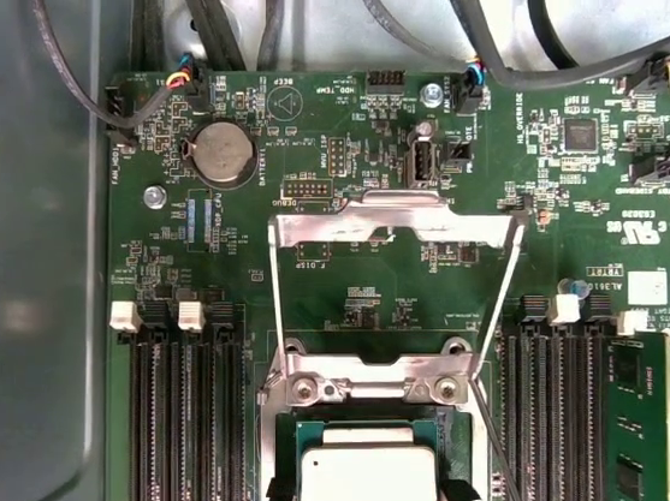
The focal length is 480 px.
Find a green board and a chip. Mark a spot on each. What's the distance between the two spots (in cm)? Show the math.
Green board: pixel (385, 297), depth: about 16.2 cm
Chip: pixel (580, 131), depth: about 16.3 cm
Offset across the image: about 8.9 cm
Depth offset = 16.3 - 16.2 = 0.1 cm
Total distance = sqrt(offset across the image^2 + depth offset^2) = sqrt(8.9^2 + 0.1^2) = 8.9 cm
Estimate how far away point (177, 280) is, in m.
0.161
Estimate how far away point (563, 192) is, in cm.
16.3
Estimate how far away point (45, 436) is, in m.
0.130
